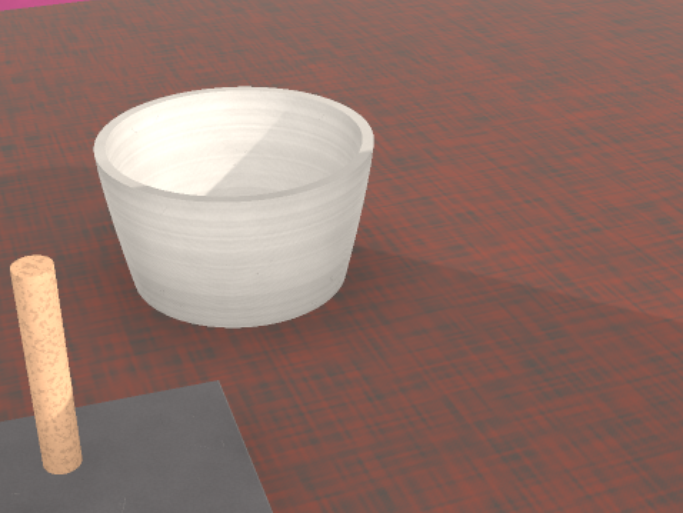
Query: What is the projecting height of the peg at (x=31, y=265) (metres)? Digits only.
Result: 0.07
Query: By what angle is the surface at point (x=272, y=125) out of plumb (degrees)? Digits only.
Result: 8
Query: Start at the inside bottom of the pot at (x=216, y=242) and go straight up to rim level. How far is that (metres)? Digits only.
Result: 0.05
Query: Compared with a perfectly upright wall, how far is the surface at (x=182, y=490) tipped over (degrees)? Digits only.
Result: 90
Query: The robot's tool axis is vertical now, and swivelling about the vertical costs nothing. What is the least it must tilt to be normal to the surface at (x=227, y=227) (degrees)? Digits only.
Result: 82
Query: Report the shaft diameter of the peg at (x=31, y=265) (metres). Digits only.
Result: 0.01
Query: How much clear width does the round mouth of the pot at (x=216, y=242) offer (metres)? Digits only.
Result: 0.10
